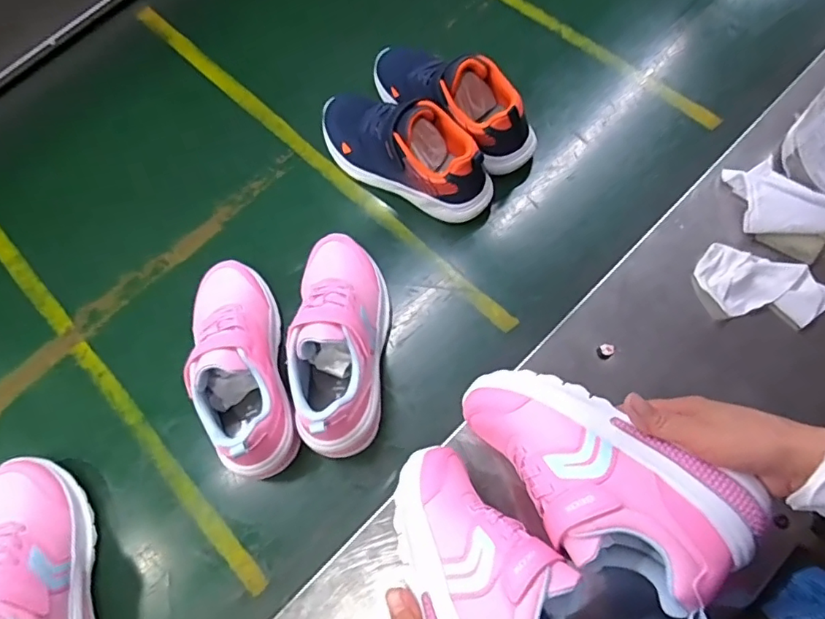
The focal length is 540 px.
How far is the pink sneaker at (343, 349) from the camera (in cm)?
53.2
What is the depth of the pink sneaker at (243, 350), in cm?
53.2
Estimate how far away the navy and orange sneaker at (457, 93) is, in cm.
62.3
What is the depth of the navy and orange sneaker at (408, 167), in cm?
61.0
